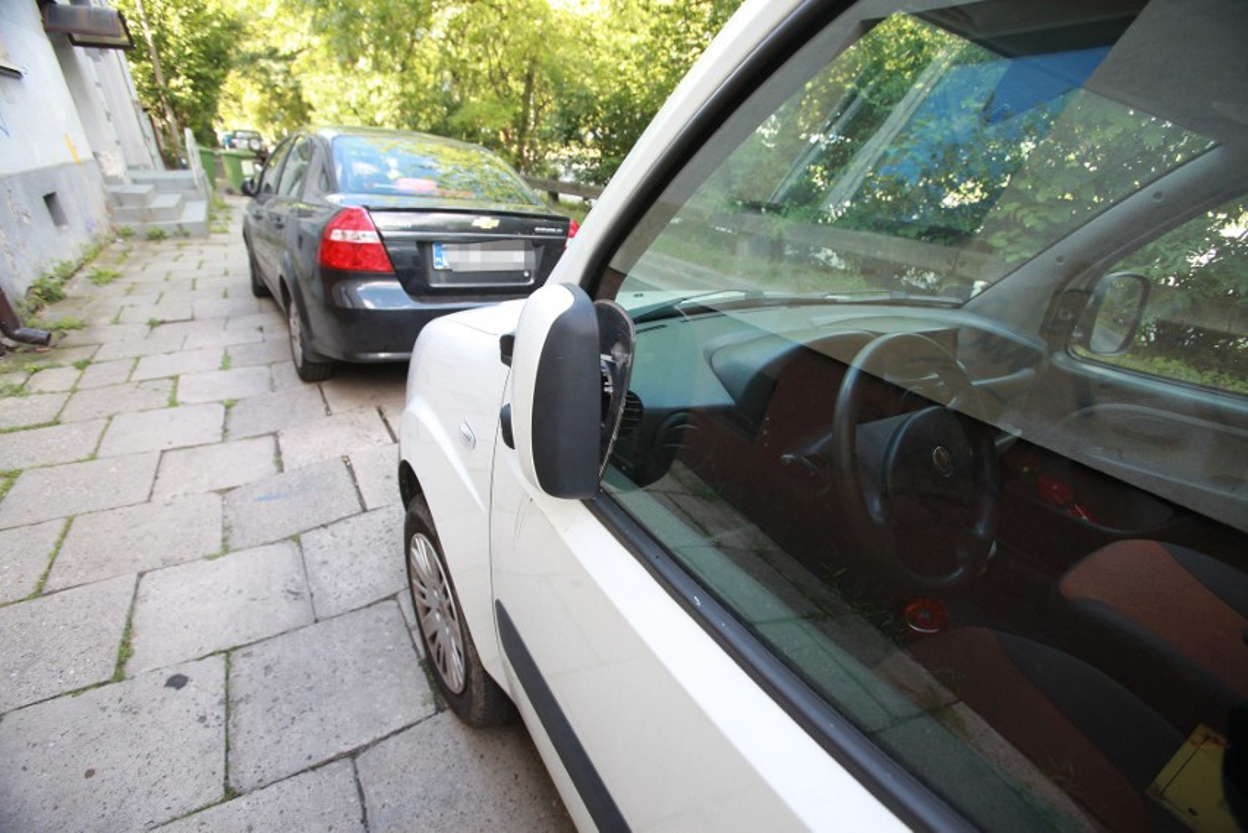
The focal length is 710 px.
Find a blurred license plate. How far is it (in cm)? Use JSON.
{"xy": [484, 258], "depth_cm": 335.2}
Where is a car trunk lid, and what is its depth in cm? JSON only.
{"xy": [470, 249], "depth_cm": 330.6}
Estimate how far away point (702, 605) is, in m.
1.104
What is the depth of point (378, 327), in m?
3.245
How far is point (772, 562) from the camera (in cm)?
114.4
